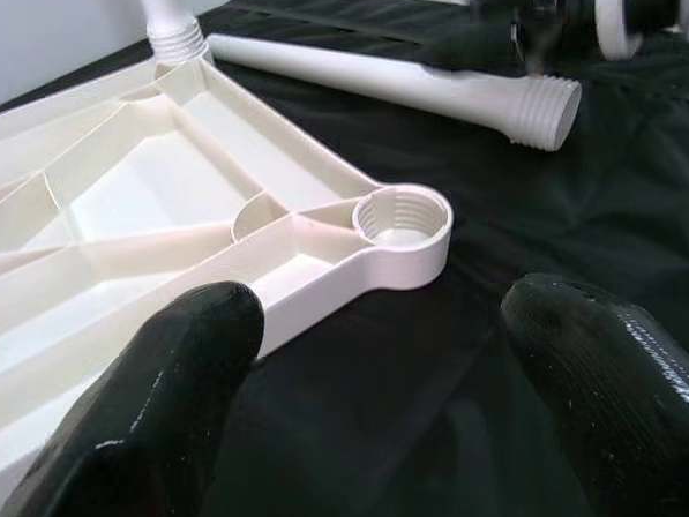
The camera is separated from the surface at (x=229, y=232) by 28.0 cm.
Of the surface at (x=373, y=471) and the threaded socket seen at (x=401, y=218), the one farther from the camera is the threaded socket seen at (x=401, y=218).
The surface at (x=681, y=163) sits 32.4 cm from the camera.
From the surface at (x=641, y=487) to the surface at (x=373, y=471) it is 16.1 cm.
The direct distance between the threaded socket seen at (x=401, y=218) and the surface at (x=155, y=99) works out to 27.9 cm.
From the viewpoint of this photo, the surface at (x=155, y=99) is 43.1 cm away.
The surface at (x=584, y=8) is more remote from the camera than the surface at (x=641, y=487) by 17.2 cm.
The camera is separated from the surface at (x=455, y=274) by 27.2 cm.
